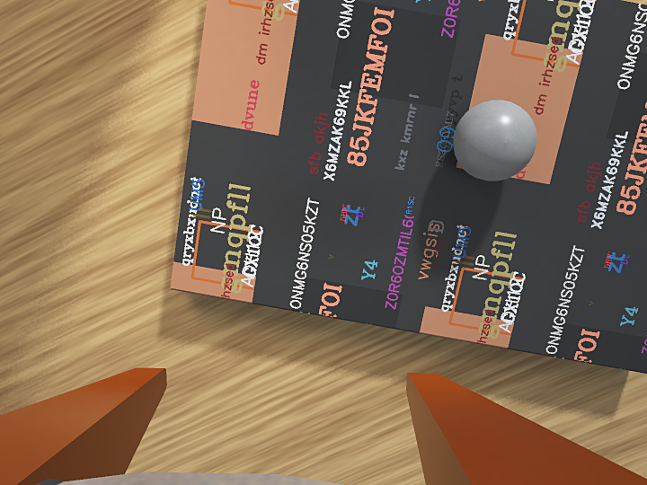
From the viewpoint of this photo, the point at (438, 134) is 22.9cm away.
The vector from the ball near (494, 140) to the book near (384, 186) has a length of 5.3cm.
The 3D distance between the point at (175, 344) and the point at (362, 410) comes to 10.1cm.
The camera depth at the ball near (494, 140) is 19.8cm.
The book near (384, 186) is at a depth of 23.3cm.
